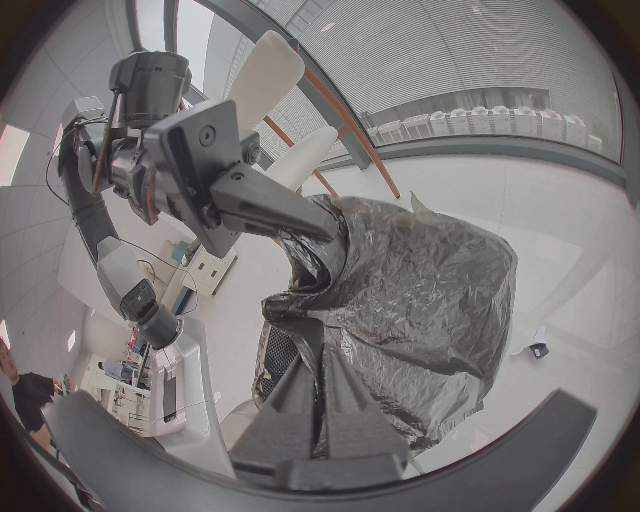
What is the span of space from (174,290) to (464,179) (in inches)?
154.77

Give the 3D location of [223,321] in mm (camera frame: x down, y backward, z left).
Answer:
(543, -1294, 819)

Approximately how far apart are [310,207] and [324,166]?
1484 mm

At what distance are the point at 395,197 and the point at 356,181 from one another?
358 millimetres

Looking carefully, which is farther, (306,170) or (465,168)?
(465,168)

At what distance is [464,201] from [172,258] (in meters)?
3.45

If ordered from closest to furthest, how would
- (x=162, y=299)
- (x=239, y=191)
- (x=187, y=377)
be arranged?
(x=239, y=191), (x=187, y=377), (x=162, y=299)

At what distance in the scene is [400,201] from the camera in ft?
2.25

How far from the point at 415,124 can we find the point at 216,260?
195.1 centimetres

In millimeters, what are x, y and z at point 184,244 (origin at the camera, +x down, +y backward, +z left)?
(-199, -2439, 2273)

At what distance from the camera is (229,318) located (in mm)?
1229

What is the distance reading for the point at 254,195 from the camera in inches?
3.44

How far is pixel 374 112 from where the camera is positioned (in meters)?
0.74

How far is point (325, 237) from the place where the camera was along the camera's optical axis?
0.10 m

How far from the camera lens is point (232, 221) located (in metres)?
0.11

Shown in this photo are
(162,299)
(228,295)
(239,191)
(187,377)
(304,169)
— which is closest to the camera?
(239,191)

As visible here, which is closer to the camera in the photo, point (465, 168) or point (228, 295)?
point (465, 168)

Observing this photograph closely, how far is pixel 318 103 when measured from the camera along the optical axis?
0.74 m

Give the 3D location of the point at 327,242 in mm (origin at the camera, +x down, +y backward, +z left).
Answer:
(-8, -101, -4)

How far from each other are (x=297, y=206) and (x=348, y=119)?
59.3 cm

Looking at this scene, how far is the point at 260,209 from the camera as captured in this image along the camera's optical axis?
0.292ft

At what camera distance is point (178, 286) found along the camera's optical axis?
2.56 m

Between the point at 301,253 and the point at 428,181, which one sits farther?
the point at 428,181
